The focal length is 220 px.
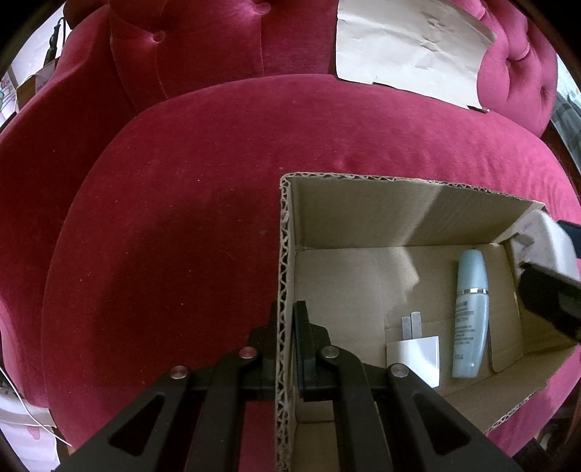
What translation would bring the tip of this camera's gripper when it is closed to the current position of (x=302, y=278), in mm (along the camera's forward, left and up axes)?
(9, -10, 17)

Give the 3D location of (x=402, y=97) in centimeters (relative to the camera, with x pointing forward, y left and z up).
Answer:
(23.5, -16.8, 22.0)

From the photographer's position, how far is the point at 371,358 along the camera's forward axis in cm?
11.6

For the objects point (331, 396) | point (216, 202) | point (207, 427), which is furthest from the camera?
point (216, 202)

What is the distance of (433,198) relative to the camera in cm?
9.8

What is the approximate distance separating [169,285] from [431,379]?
0.181 m

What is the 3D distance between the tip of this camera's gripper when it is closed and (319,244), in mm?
45

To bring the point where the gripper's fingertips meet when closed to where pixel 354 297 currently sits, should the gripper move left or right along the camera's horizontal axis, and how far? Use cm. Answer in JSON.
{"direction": "right", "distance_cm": 4.3}

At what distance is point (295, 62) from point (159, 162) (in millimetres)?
274

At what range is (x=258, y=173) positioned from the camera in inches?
7.25

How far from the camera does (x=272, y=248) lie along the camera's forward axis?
0.501 ft

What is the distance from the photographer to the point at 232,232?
0.160m

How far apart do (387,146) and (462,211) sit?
0.391 feet

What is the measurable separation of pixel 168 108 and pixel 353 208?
34.7 cm

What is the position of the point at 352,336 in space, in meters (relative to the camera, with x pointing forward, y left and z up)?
(0.123, -0.040, -0.052)

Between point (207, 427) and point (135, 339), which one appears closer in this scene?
point (207, 427)

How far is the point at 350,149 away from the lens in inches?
7.52

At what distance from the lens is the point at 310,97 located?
0.779 feet

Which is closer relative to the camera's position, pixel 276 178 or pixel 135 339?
pixel 135 339

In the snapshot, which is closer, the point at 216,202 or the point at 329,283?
the point at 329,283

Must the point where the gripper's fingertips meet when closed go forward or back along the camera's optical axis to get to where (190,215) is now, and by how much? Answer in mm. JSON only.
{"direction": "forward", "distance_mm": 40}

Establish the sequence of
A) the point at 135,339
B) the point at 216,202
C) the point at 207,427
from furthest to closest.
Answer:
the point at 216,202
the point at 135,339
the point at 207,427

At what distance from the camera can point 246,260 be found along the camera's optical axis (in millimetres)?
150

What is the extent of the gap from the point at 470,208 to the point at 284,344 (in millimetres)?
131

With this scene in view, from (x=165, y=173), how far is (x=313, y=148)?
15.0 centimetres

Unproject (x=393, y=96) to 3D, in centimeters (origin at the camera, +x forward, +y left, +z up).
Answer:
(23.5, -15.2, 21.7)

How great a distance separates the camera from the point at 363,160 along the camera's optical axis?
18.4cm
